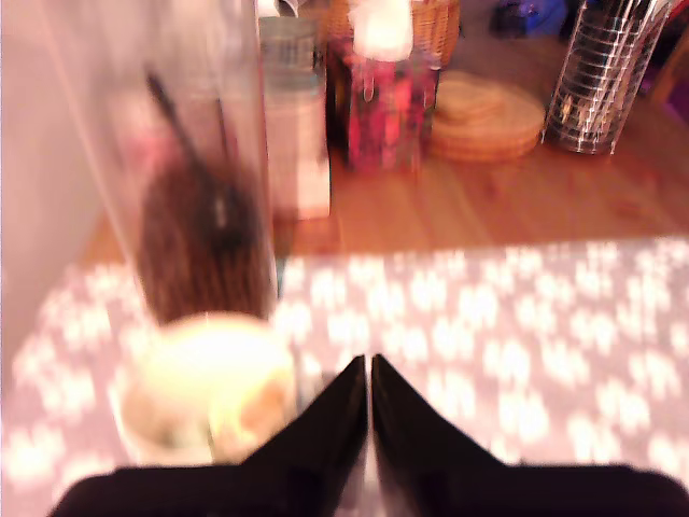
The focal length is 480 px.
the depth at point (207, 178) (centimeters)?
28 cm
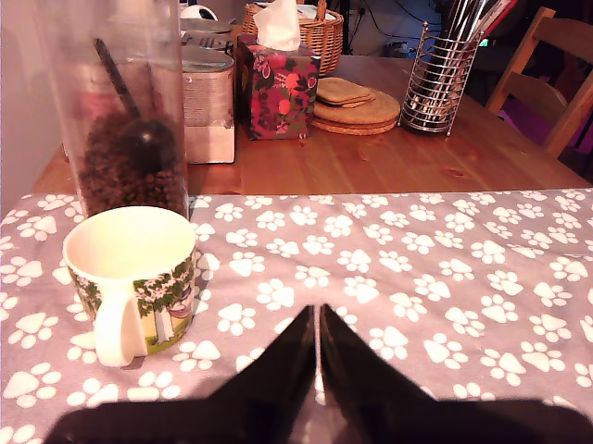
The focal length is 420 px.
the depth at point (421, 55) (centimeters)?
67 cm
